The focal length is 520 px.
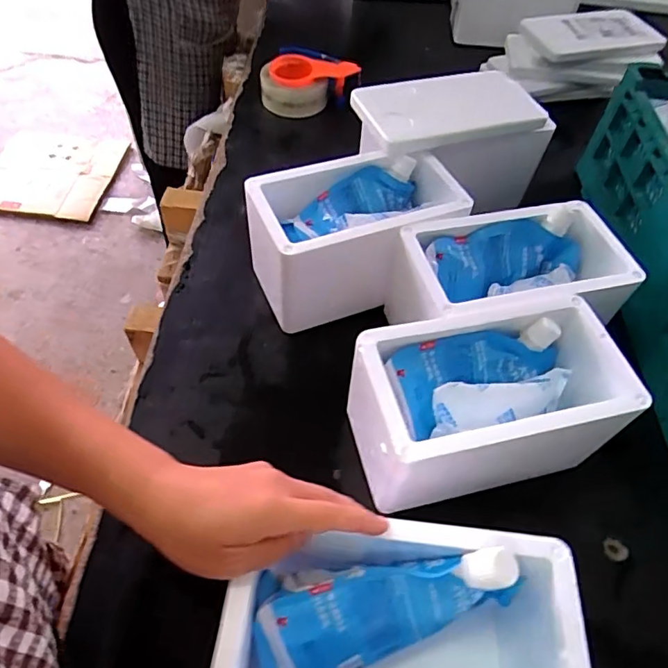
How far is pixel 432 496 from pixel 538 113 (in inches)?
19.06

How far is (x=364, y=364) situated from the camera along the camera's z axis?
0.44m

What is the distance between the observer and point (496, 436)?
0.40m

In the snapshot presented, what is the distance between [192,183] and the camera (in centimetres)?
91.8

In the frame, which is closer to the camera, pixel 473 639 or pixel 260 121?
pixel 473 639

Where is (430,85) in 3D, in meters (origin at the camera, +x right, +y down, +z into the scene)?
(0.126, -0.326, 0.679)

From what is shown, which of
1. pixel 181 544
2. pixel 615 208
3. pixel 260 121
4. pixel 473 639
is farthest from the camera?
pixel 260 121

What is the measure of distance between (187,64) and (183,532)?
3.416 feet

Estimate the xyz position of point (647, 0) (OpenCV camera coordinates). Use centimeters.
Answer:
(73.7, -78.5, 121.5)

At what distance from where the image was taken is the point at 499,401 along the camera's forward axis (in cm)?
45.4

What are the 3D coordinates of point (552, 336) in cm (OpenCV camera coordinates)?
(20.6, 0.2, 48.7)

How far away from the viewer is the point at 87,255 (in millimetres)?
1772

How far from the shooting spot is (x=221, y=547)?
1.028ft

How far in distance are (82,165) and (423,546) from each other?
6.815ft

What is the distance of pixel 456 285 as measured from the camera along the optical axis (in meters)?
0.55

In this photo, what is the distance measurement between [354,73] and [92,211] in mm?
1420

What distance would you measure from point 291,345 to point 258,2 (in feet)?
3.73

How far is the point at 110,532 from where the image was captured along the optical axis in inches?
18.46

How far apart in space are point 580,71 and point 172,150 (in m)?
0.85

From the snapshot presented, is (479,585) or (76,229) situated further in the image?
(76,229)

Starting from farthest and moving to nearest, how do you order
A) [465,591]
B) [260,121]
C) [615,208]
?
1. [260,121]
2. [615,208]
3. [465,591]

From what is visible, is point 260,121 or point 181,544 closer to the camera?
point 181,544

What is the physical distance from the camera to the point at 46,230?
6.009 ft
